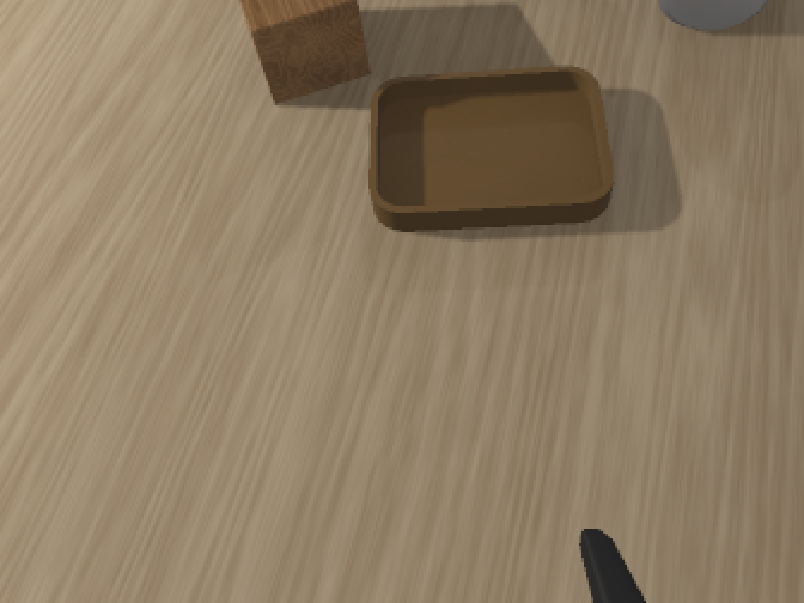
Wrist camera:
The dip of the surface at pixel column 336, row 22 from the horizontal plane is 90°.
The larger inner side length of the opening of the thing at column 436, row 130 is 9.8 centimetres.
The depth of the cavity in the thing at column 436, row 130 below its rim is 1.2 centimetres.
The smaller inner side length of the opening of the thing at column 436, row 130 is 7.1 centimetres.
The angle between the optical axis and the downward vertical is 29°.
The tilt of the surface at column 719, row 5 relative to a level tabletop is 90°.
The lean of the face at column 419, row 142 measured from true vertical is 90°.
